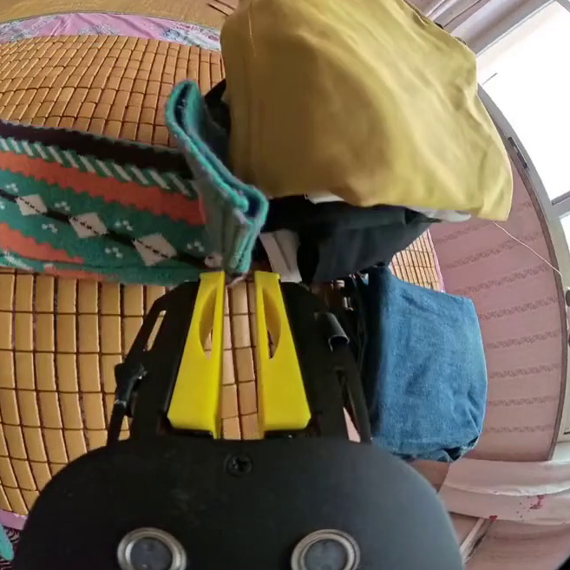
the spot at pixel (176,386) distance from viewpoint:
64 mm
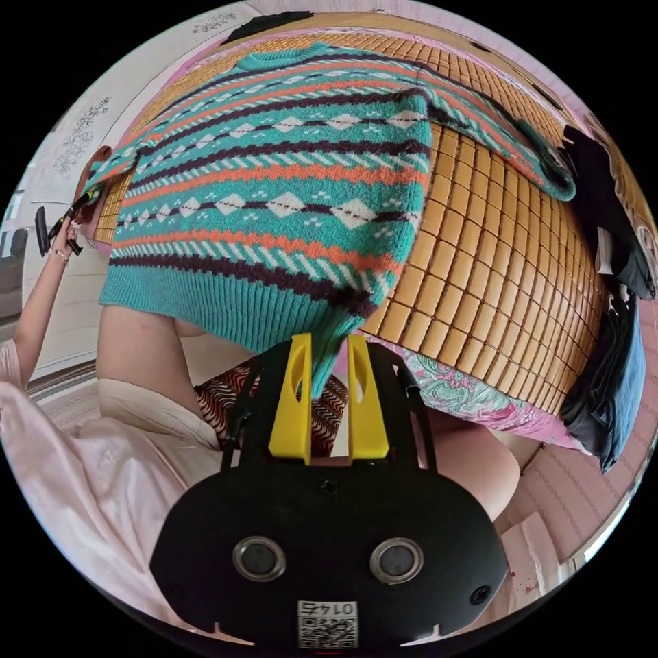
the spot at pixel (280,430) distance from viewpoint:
65 mm
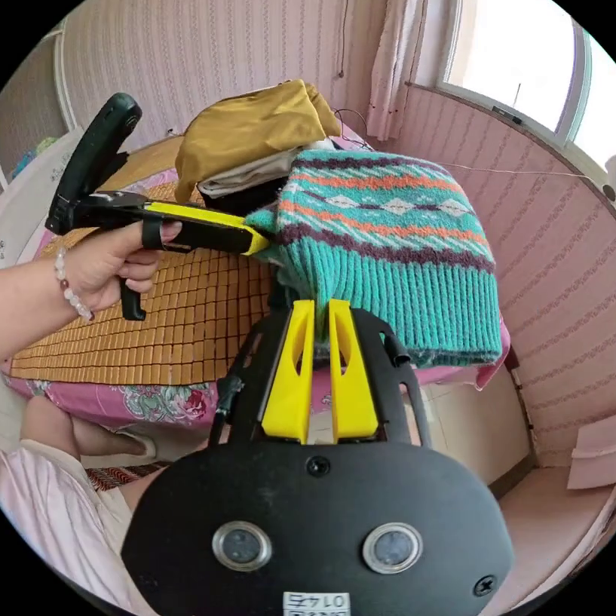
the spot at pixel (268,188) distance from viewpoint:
432 mm
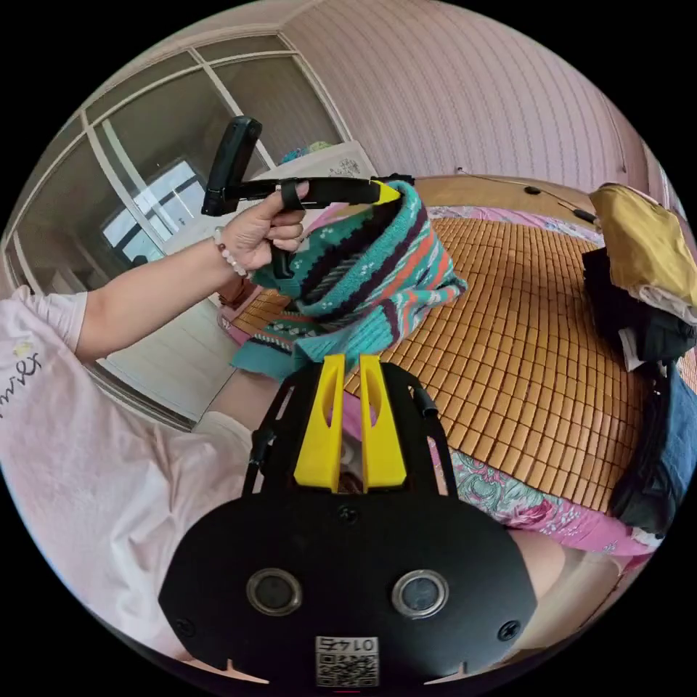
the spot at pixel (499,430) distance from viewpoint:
284 mm
